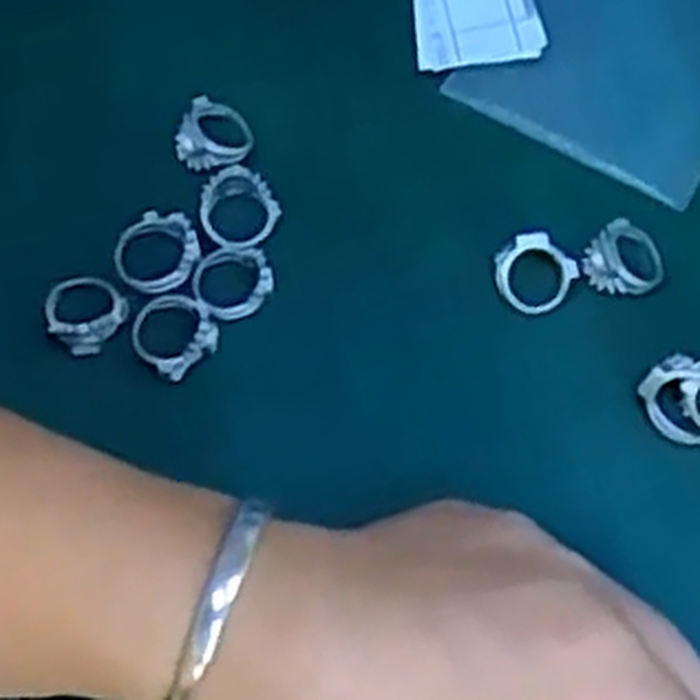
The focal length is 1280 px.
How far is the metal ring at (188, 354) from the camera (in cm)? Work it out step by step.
Endpoints: (141, 360), (203, 305)
Physical span ≈ 2.3 cm
Apparent span = √((203 − 141)² + (360 − 305)²) = 83 px
Distance = focal length × physical span ÷ apparent span = 1280 × 2.3 ÷ 83 = 35.5 cm
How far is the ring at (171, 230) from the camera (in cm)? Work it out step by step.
Endpoints: (113, 254), (201, 253)
Physical span ≈ 2.5 cm
Apparent span = √((201 − 113)² + (254 − 253)²) = 88 px
Distance = focal length × physical span ÷ apparent span = 1280 × 2.5 ÷ 88 = 36.4 cm
